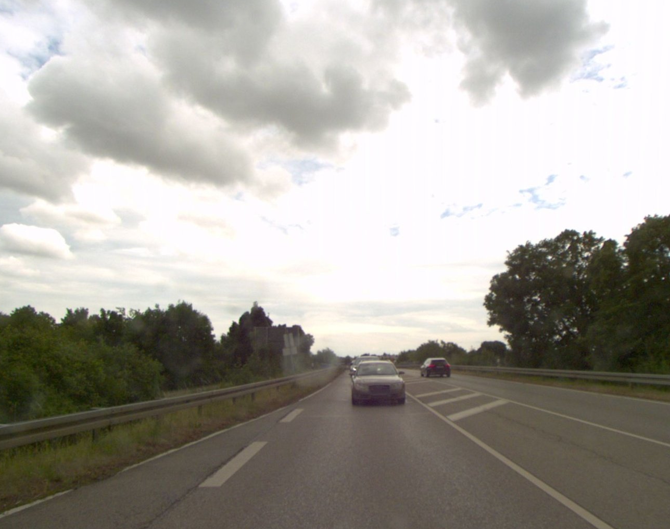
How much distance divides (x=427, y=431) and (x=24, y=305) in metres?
60.4

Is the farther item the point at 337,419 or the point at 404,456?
the point at 337,419

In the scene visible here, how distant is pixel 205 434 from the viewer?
381 inches

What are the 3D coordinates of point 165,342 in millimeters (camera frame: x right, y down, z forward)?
(-16618, 7883, 47157)

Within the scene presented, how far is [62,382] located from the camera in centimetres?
2074

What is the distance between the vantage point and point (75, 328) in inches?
2459

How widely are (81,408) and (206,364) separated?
35.6 meters

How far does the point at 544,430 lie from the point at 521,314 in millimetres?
24596

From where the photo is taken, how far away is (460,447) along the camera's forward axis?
7855mm

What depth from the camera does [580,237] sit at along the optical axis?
31.7 metres

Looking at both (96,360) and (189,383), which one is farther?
(189,383)

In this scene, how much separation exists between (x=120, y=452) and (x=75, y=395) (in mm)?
16386

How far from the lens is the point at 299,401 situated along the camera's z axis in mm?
17553

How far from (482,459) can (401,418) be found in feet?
16.6

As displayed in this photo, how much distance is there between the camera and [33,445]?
6191 millimetres

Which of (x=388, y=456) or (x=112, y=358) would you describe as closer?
(x=388, y=456)

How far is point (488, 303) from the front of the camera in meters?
35.6

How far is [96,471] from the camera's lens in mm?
6542

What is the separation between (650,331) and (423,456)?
820 inches

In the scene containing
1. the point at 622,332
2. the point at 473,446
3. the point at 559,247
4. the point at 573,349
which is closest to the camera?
the point at 473,446

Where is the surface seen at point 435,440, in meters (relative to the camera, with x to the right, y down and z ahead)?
(1.97, 3.39, 8.62)

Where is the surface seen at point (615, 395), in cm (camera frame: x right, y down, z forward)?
(990, 457, 1567)

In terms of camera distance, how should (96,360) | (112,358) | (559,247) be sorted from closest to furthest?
(96,360), (112,358), (559,247)
